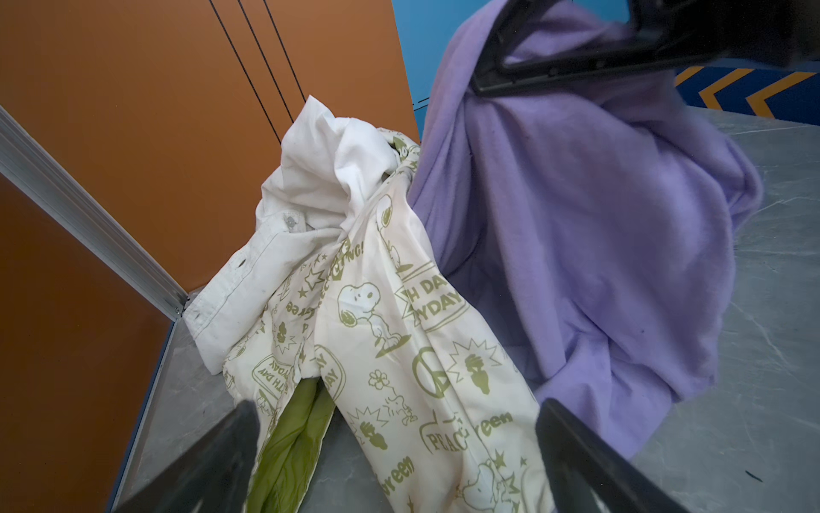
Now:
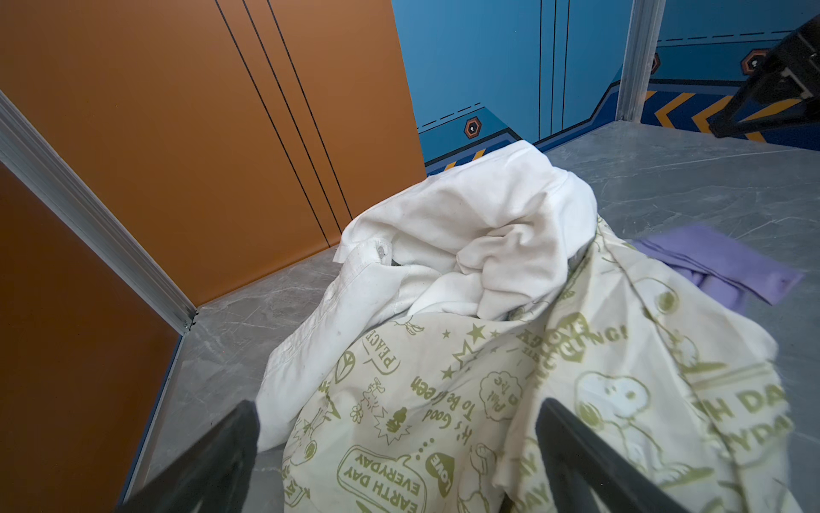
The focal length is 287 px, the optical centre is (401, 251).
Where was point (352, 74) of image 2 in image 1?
[343, 45]
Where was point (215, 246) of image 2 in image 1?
[204, 231]
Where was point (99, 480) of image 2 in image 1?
[92, 469]
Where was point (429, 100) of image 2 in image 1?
[425, 74]
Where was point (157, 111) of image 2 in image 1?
[133, 86]
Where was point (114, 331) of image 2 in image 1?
[101, 319]
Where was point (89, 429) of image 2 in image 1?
[79, 419]
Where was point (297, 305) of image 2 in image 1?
hidden
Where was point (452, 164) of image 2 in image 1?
hidden
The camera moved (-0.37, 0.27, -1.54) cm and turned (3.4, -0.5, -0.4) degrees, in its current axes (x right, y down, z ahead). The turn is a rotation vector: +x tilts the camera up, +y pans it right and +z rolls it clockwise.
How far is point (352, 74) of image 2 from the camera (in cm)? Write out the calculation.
Same point in image 1: (343, 45)
Lens distortion: small, but non-square pixels can throw off triangulation
Depth by eye ≈ 54.1 cm
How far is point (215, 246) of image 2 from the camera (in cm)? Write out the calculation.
Same point in image 1: (204, 231)
Lens distortion: small
With the camera's turn undone = (204, 231) rotated by (-3.4, 0.5, 0.4) degrees = (208, 247)
Shift in x = 208 - 215 = -7 px, too small to triangulate
Depth by eye ≈ 59.7 cm
